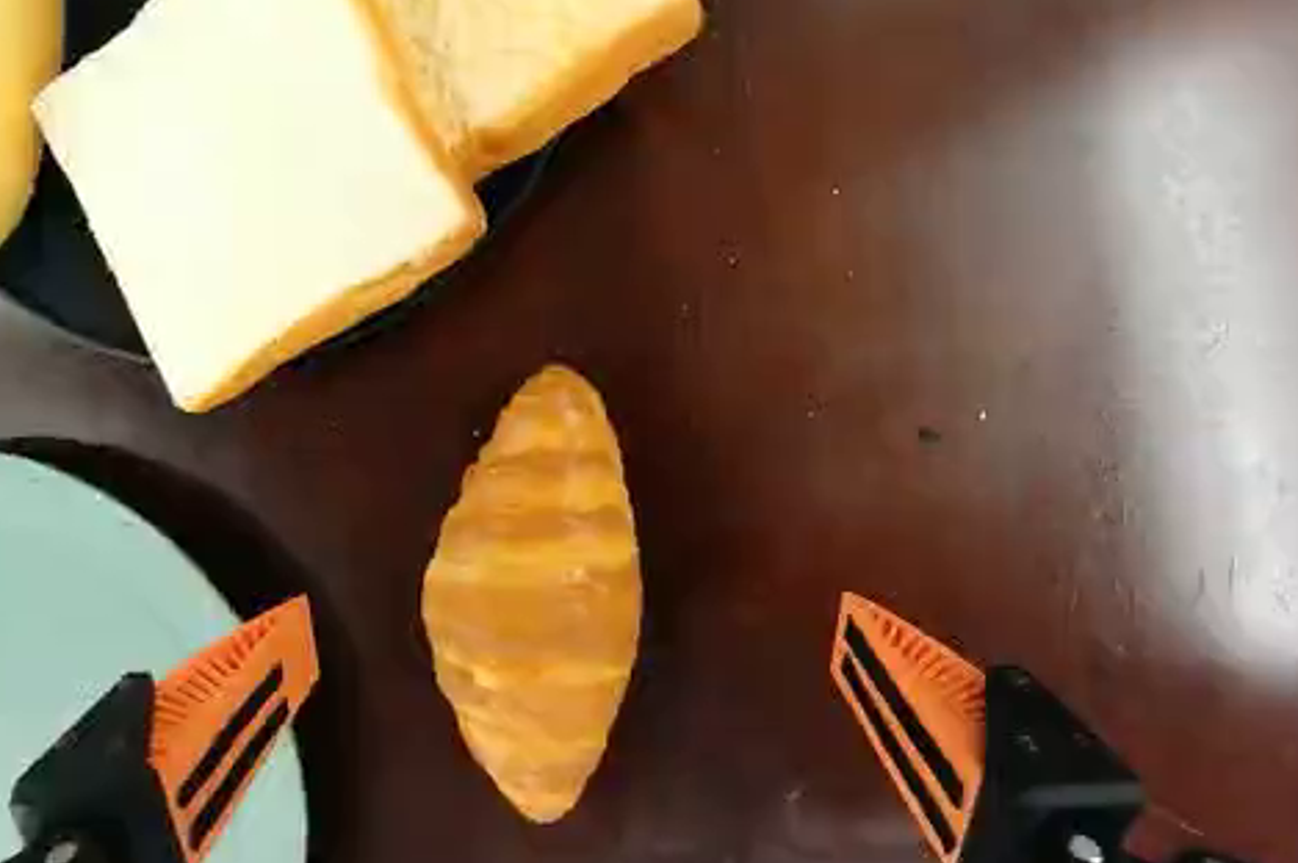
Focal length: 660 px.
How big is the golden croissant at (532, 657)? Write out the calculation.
Physical size ≈ 13.8 cm
Edges: (532, 380), (532, 820)
Size in pixels = 820 − 380 = 440 px
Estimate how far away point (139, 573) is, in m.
0.234
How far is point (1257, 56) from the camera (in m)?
0.188
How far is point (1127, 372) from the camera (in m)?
0.202
